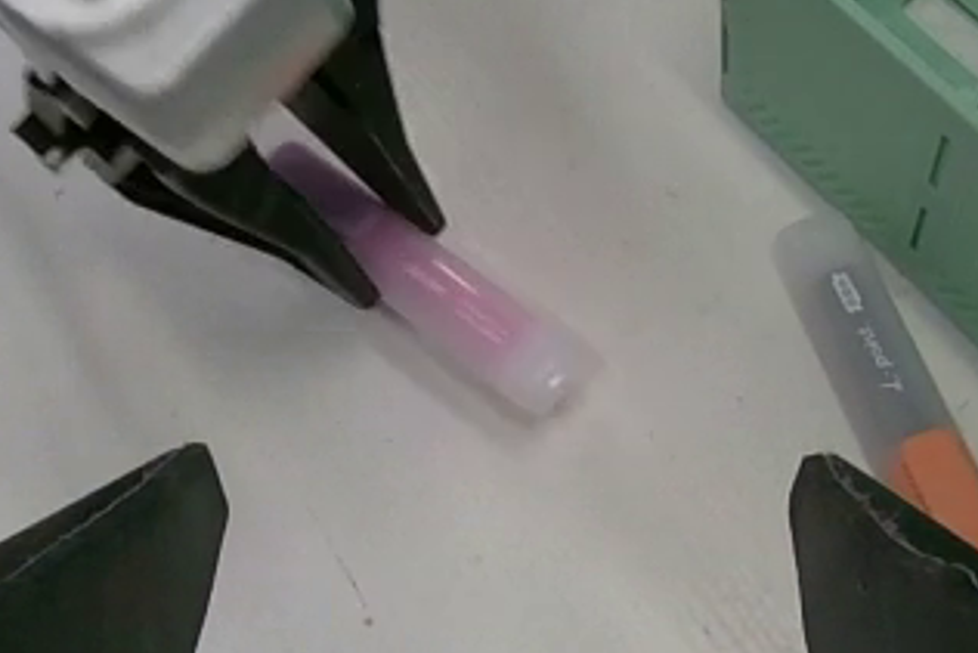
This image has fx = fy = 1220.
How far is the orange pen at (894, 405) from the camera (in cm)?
32.8
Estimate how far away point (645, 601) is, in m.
0.33
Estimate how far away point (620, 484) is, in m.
0.34
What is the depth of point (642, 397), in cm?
35.1
